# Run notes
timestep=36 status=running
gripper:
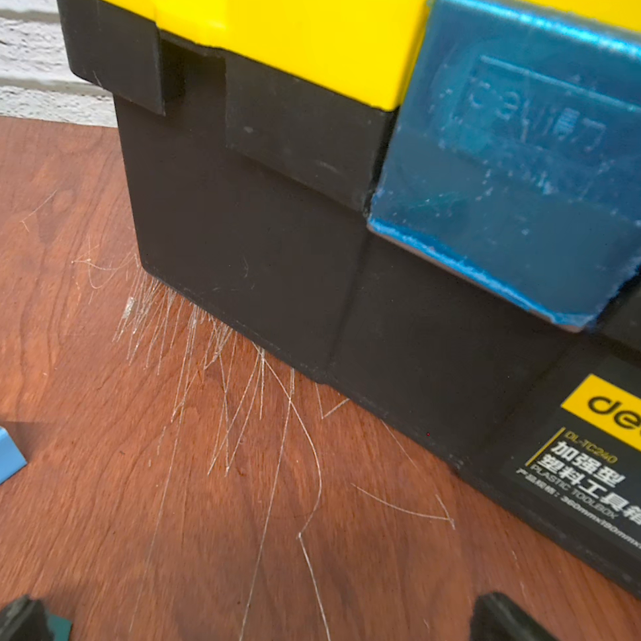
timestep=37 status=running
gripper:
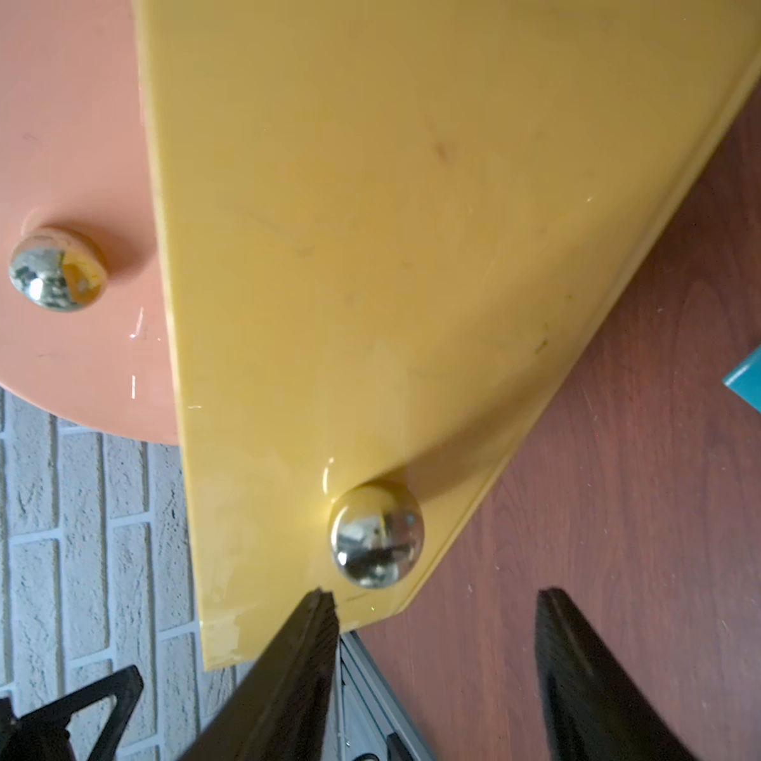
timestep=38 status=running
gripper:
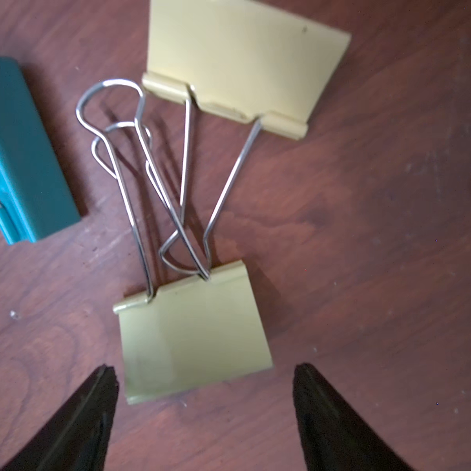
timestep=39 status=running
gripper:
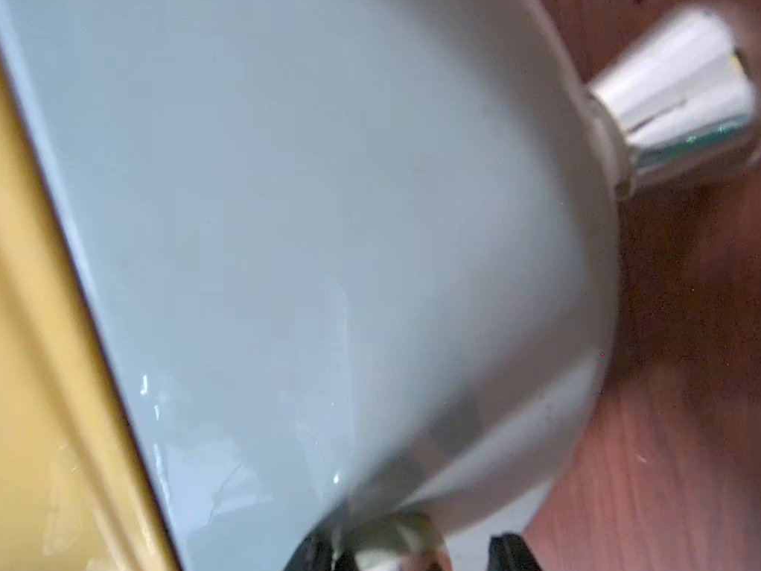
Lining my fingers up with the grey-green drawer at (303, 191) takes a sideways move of 1.3 cm to the left.
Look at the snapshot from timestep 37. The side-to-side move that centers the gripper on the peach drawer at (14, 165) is 13.3 cm to the left.
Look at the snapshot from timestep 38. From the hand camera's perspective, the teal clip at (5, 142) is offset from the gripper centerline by 7.6 cm up.
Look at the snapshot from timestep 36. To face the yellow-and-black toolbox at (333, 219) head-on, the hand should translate 2.3 cm to the right and 6.3 cm up.
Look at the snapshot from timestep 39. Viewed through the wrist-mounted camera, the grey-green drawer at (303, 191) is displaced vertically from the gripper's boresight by 7.1 cm up.
